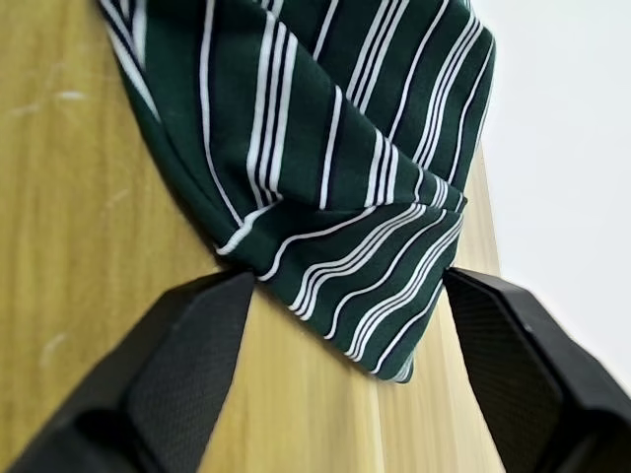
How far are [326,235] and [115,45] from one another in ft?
0.301

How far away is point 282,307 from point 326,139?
0.233ft

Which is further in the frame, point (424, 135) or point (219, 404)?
point (424, 135)

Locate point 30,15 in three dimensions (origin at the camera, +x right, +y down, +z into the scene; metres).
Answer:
(-0.075, -0.061, 0.073)

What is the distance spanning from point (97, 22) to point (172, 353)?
9.5cm

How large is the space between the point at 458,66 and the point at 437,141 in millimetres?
41

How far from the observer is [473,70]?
0.178 m

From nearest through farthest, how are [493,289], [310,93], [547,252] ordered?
[493,289] < [310,93] < [547,252]

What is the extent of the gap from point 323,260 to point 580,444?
99 mm

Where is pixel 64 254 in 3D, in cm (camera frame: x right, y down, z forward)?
(-6.7, 0.1, 7.8)

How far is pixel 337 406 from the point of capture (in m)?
0.155

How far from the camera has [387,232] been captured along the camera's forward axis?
0.517 feet

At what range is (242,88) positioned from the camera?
0.096m

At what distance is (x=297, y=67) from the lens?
9.9 cm

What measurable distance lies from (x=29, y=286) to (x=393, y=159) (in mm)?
132

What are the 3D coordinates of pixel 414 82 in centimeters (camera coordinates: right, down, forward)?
(4.9, -8.9, 15.8)

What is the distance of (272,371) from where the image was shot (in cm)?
12.1

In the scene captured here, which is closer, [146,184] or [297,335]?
[146,184]

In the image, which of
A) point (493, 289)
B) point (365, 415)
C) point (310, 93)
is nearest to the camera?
point (493, 289)

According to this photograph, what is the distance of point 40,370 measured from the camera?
7.3 cm

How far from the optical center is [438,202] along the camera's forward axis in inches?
7.07

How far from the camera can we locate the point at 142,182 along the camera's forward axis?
0.090 metres

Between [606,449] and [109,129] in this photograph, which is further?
[109,129]
